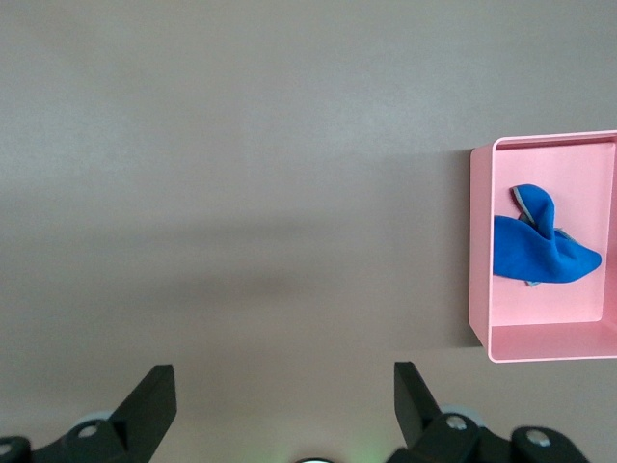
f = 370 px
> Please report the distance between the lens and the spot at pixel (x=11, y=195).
0.630 meters.
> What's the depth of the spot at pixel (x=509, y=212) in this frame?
0.601 meters.
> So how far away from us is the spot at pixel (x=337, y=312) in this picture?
0.643 meters.
